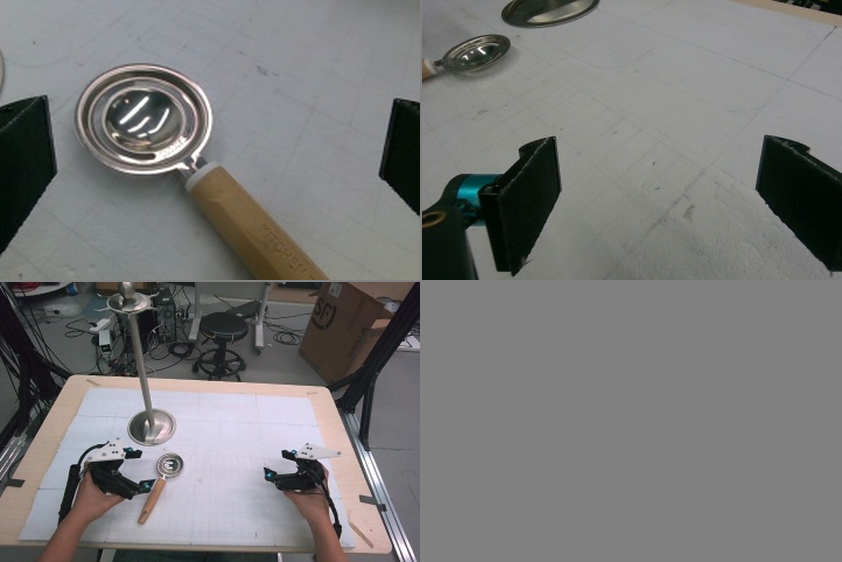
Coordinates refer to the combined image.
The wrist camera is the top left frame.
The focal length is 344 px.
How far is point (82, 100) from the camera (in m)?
0.189
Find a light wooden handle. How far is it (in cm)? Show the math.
Location: (259, 230)
Edge pixels: (235, 252), (270, 219)
Size in the image = √((270 - 235)² + (252 - 219)²) = 48 px
Actual size ≈ 2.1 cm
Distance from the camera = focal length × actual size / size in the image = 344 × 2.1 / 48 = 15.0 cm
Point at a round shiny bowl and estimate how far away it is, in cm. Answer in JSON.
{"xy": [144, 117], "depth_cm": 19.4}
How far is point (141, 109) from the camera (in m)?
0.197
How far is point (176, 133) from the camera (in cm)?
18.9
